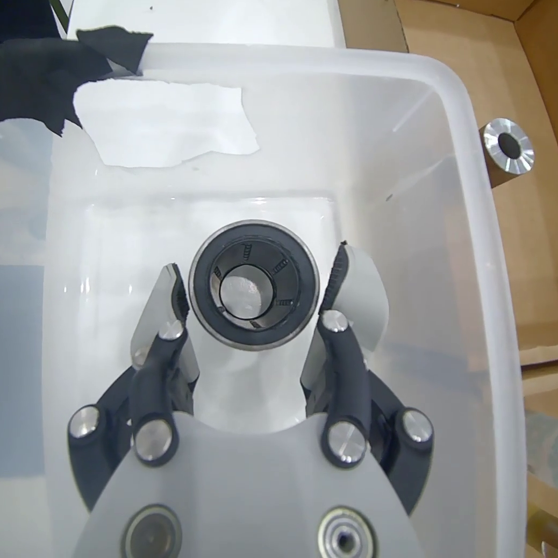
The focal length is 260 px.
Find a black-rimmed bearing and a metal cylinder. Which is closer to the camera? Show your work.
Black-rimmed bearing: pixel (252, 277), depth ≈ 16.6 cm
Metal cylinder: pixel (508, 149), depth ≈ 14.2 cm
Compare the depths: 14.2 < 16.6
Closer: metal cylinder
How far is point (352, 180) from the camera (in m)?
0.161
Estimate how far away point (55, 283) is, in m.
0.158
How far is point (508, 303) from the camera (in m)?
0.077
